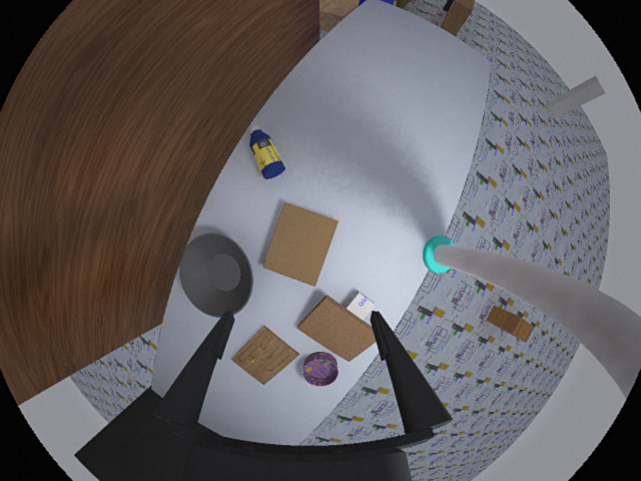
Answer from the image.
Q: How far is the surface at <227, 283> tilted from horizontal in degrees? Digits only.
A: 0
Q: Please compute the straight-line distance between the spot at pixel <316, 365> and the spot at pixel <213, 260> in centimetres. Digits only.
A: 37
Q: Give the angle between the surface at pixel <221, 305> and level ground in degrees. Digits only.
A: 50
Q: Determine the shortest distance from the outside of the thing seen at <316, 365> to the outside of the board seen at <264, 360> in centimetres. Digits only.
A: 2
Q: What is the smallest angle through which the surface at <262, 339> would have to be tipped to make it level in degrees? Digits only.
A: 2
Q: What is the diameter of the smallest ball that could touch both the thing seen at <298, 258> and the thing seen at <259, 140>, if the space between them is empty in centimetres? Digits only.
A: 7
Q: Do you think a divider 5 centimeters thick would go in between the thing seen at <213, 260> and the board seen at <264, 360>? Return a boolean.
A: True
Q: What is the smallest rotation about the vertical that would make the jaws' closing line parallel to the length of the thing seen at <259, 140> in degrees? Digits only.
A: 64
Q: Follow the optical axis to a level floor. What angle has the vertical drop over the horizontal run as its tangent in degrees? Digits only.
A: 89
